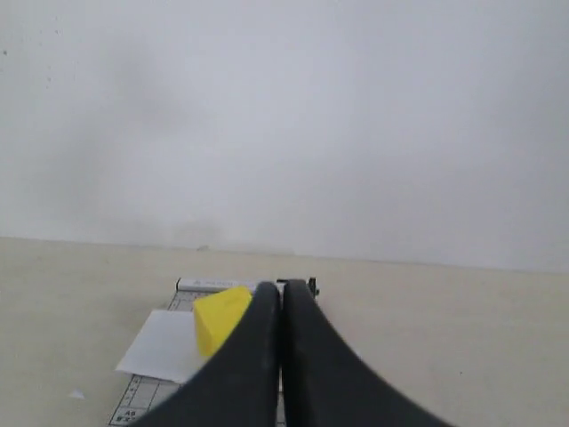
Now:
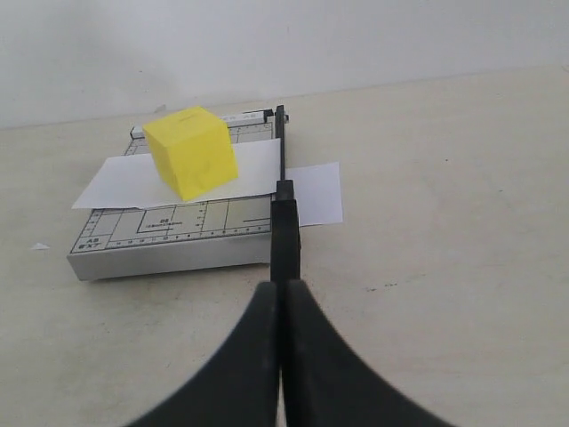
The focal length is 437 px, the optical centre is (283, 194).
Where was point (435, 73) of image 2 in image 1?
[458, 260]
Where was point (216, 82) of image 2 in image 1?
[257, 235]
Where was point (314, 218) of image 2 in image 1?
hidden
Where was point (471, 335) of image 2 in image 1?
out of view
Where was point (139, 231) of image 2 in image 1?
hidden
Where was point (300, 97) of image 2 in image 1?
[331, 259]
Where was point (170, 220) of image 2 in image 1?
hidden
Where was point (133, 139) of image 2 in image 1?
[178, 290]
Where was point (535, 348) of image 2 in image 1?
out of view
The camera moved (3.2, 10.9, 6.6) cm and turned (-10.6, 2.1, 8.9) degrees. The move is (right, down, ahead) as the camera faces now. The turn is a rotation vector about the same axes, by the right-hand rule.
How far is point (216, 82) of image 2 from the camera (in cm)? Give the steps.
Same point in image 1: (257, 235)
Lens distortion: small
Without the rotation = (257, 235) rotated by (10.6, -2.1, -8.9) degrees = (241, 159)
Shift in y = 159 - 82 = 77 px
Pixels from centre = 159 - 194 = -35 px
Depth = (focal length × move down - pixels from centre × move ahead) / shift = (437 × 10.9 - (-35) × 6.6) / 77 = (4763.3 - (-231)) / 77 = 4994.3 / 77 = 64.9 cm
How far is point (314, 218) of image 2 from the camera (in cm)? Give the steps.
Same point in image 1: hidden, so can't triangulate
Depth ≈ 42.8 cm
